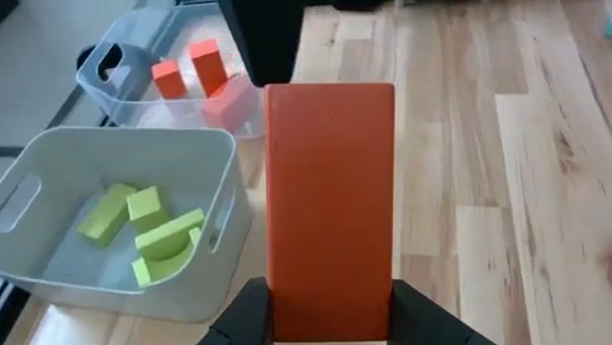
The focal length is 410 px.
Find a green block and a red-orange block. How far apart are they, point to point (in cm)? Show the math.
Green block: pixel (105, 220), depth ≈ 37.4 cm
Red-orange block: pixel (204, 51), depth ≈ 42.1 cm
Gap in the image plane ≈ 19.2 cm
Depth gap = 42.1 - 37.4 = 4.7 cm
Total distance = sqrt(gap in the image plane^2 + depth gap^2) = sqrt(19.2^2 + 4.7^2) = 19.8 cm
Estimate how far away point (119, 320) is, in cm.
33.0
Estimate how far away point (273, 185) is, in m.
0.093
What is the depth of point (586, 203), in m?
0.323
